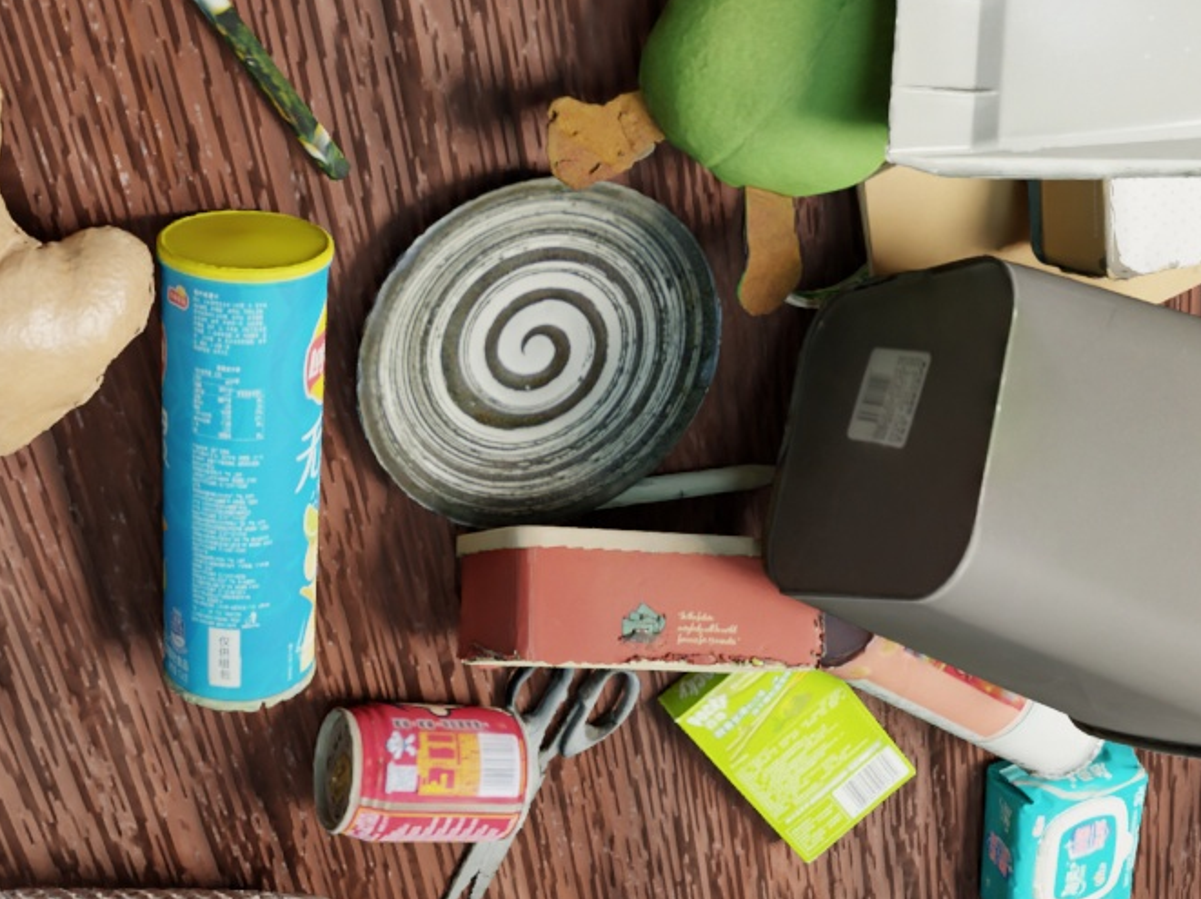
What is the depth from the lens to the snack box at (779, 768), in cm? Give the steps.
Opposite edges: (684, 674), (838, 841)
Real size across the view ~ 12.7 cm
Size in the image = sqrt((838 - 684)**2 + (841 - 674)**2) = 227 px
Focal length ~ 1670 px
Depth = focal length * real size / size in the image = 1670 * 12.7 / 227 = 93.4 cm
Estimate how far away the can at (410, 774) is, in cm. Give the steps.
Opposite edges: (313, 768), (532, 771)
Real size across the view ~ 10.8 cm
Size in the image = sqrt((532 - 313)**2 + (771 - 768)**2) = 219 px
Depth = focal length * real size / size in the image = 1670 * 10.8 / 219 = 82.4 cm
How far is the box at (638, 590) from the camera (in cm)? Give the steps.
Opposite edges: (460, 603), (822, 615)
Real size across the view ~ 17.5 cm
Size in the image = sqrt((822 - 460)**2 + (615 - 603)**2) = 362 px
Depth = focal length * real size / size in the image = 1670 * 17.5 / 362 = 80.7 cm
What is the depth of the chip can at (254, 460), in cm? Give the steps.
Opposite edges: (244, 211), (244, 709)
Real size across the view ~ 21.5 cm
Size in the image = 709 - 211 = 498 px
Depth = focal length * real size / size in the image = 1670 * 21.5 / 498 = 72.1 cm
